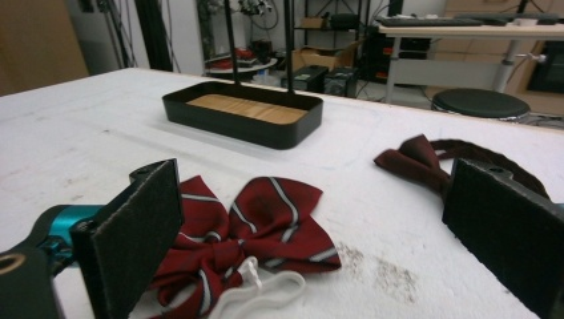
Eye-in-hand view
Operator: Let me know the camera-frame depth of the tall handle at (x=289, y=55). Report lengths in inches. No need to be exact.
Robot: About 14 in
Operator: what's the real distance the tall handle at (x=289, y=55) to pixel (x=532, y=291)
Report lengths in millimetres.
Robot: About 335 mm
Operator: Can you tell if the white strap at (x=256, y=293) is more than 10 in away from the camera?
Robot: No
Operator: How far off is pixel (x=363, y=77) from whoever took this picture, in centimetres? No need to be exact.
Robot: About 277 cm
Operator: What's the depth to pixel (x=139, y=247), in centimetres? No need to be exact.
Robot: About 7 cm
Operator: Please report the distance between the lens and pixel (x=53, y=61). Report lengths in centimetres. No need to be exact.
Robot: About 163 cm
